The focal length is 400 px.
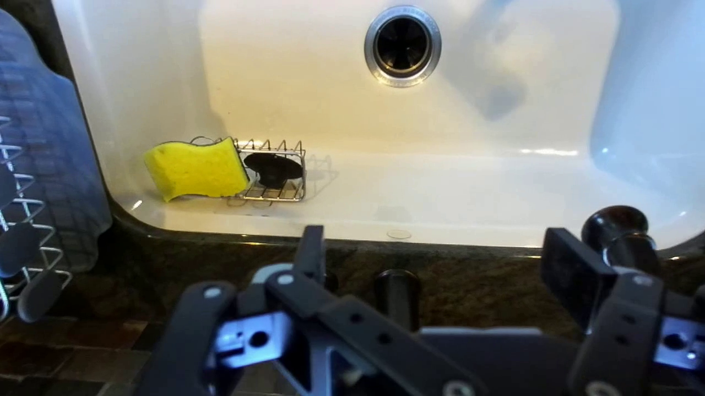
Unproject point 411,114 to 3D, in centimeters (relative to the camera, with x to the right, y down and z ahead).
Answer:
(8.9, -13.5, 63.9)

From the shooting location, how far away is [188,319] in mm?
96

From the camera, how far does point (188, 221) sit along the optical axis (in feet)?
1.73

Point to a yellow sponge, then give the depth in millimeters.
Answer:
[199,169], 517 millimeters

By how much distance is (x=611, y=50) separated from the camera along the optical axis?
22.15 inches

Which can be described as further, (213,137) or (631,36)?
(213,137)

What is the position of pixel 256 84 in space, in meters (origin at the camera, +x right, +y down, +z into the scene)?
(-0.153, -0.180, 0.629)

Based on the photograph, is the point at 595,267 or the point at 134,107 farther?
the point at 134,107

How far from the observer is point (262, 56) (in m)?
0.61

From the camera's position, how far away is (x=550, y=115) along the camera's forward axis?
0.62 metres

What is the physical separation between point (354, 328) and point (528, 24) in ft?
1.98

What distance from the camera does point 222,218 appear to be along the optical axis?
1.744 ft

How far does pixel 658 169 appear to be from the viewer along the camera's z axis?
20.71 inches

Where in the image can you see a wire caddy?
(300,183)

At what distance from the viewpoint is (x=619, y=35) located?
21.70 inches

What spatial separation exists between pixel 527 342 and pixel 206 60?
63.4 centimetres

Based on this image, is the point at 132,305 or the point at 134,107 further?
the point at 132,305

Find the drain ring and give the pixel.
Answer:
[403,81]

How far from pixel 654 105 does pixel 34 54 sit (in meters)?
0.71
